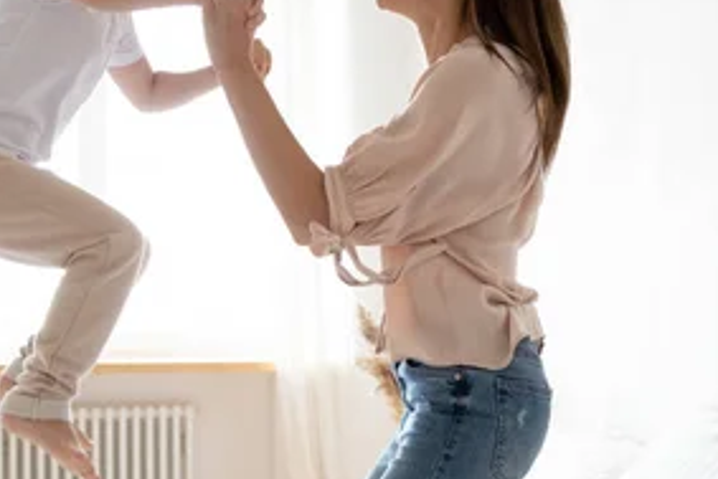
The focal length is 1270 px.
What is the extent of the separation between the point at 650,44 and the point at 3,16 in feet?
4.39

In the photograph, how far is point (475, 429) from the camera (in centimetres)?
155

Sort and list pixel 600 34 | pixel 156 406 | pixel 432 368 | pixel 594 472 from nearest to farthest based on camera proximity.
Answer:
pixel 432 368, pixel 594 472, pixel 600 34, pixel 156 406

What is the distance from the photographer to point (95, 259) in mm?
1821

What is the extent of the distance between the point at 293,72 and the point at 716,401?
2.14 m

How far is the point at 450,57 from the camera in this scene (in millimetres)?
1626

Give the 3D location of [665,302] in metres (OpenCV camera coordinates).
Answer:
(0.61, 0.13, 2.51)

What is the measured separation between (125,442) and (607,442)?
187 cm

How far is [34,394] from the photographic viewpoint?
5.85 ft

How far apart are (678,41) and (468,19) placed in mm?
897

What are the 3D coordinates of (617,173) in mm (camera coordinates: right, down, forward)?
(563, -143, 2745)

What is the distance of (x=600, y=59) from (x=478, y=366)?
1452 mm

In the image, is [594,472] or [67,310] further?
[594,472]

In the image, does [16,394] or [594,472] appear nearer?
[16,394]

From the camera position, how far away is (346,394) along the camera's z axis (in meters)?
4.05

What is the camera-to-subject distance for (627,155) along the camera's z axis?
269 centimetres

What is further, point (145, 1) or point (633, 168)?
point (633, 168)

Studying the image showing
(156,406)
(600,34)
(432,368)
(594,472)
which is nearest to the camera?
(432,368)

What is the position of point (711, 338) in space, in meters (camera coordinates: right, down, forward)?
(0.65, 0.18, 2.32)

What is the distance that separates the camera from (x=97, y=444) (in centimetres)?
387

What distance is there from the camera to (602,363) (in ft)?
9.23

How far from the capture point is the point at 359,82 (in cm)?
418

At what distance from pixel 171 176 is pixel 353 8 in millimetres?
820
